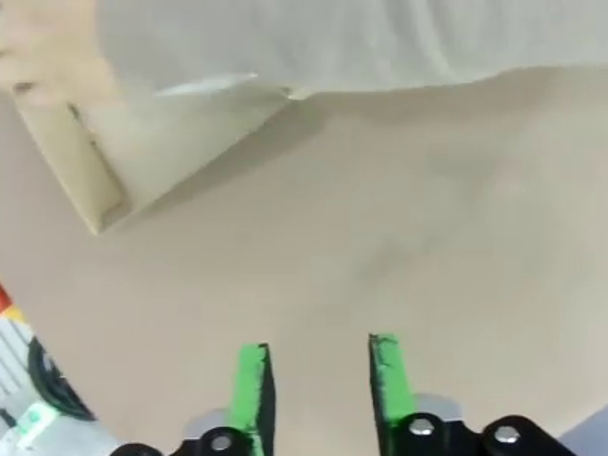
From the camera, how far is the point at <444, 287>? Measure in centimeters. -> 46 cm.
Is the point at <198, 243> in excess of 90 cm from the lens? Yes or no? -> No.
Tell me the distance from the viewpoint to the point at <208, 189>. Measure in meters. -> 0.46 m.
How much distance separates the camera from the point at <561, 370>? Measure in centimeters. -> 47 cm.
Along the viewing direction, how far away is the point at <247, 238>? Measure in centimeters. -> 47 cm.
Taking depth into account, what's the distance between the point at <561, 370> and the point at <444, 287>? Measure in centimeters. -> 15 cm.
